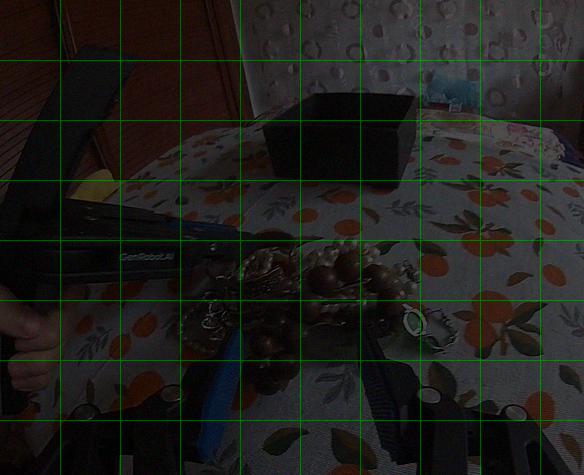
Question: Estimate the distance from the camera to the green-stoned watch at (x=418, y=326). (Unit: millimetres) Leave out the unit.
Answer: 142

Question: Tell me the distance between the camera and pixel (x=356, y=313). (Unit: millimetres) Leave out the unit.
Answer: 133

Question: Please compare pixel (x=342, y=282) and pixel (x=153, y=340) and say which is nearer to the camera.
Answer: pixel (x=342, y=282)

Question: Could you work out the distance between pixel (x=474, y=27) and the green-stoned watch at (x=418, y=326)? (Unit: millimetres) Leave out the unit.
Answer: 2090

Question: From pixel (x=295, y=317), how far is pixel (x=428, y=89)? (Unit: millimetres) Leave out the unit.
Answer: 2093

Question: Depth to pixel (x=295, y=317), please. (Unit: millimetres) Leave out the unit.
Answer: 131

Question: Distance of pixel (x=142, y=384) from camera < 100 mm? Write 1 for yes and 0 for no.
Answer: 0

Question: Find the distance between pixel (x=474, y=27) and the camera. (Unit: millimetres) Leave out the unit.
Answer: 1300

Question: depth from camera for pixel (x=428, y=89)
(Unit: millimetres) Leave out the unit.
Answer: 1713

